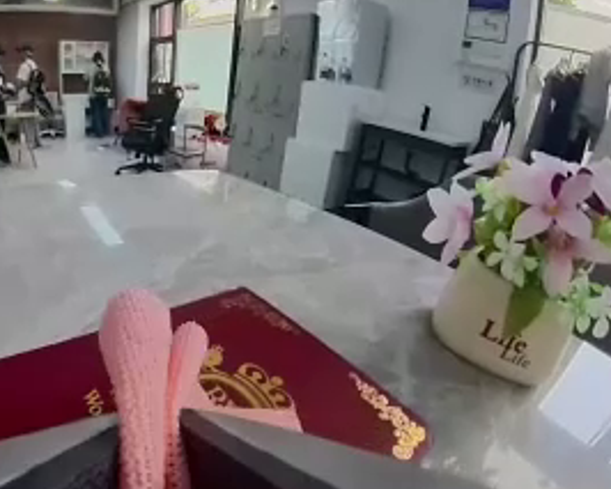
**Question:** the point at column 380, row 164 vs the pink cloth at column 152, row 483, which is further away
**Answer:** the point at column 380, row 164

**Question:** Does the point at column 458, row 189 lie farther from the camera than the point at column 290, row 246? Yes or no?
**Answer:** no

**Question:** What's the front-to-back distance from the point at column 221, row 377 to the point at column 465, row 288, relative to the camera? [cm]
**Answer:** 14.6 centimetres

